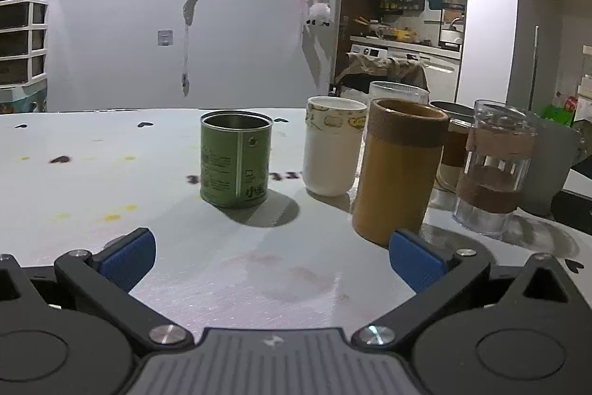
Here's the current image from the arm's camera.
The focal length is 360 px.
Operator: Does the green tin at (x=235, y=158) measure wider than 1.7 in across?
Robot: Yes.
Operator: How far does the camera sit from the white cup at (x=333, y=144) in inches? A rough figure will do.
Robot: 14 in.
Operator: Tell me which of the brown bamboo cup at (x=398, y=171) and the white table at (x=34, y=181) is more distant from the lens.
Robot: The white table.
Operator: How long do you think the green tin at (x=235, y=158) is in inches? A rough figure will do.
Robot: 4 in.
